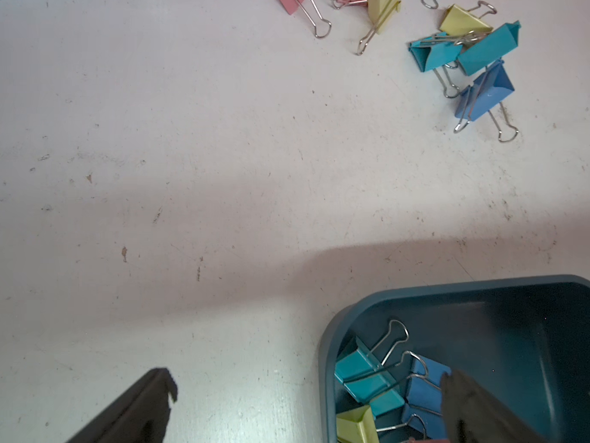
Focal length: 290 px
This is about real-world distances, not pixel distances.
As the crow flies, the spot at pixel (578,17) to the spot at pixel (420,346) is 0.474 m.
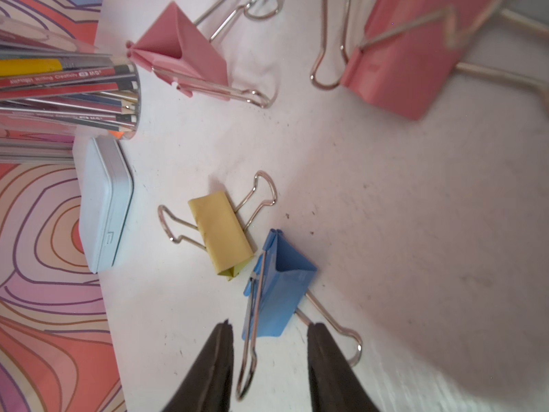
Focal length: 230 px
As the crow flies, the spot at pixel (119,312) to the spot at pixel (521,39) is 0.476 m.
